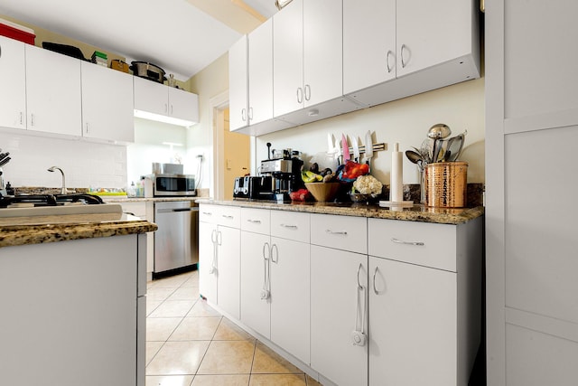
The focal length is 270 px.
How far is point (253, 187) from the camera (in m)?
2.328
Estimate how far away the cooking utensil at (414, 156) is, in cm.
156.8
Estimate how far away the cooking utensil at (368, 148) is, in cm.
186.8
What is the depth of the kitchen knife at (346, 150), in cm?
199.5
